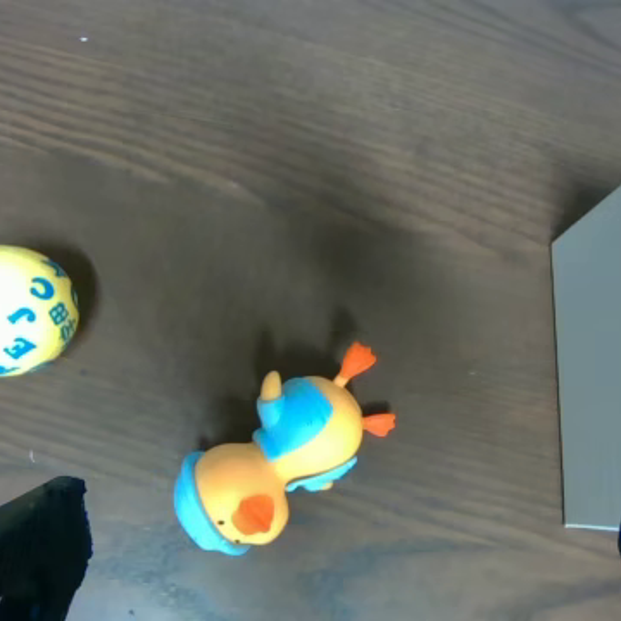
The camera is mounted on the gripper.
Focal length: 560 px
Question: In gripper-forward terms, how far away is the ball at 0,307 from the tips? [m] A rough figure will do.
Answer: Looks like 0.16 m.

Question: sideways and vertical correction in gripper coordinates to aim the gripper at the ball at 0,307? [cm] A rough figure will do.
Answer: The alignment correction needed for the ball at 0,307 in the gripper frame is 16 cm to the left and 4 cm down.

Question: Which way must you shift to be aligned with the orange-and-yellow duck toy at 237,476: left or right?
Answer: It's left for the orange-and-yellow duck toy at 237,476.

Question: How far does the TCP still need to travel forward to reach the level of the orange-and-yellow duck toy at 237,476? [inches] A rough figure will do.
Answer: About 5 in.

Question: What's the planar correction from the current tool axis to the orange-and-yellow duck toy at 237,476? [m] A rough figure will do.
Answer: You'd move 0.05 m to the left and 0.11 m down.

